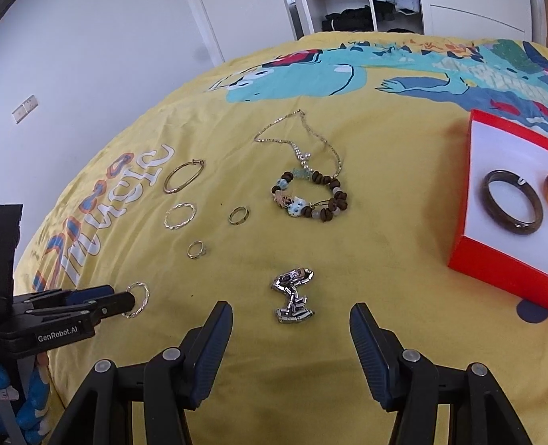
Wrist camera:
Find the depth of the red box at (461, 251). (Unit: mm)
Depth: 124 mm.
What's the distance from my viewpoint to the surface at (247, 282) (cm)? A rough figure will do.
The surface at (247, 282) sits about 18 cm away.
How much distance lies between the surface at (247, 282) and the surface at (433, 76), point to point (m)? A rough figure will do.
That's roughly 0.51 m.
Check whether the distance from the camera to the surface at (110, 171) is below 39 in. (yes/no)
Yes.
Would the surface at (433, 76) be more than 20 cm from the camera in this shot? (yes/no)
Yes.
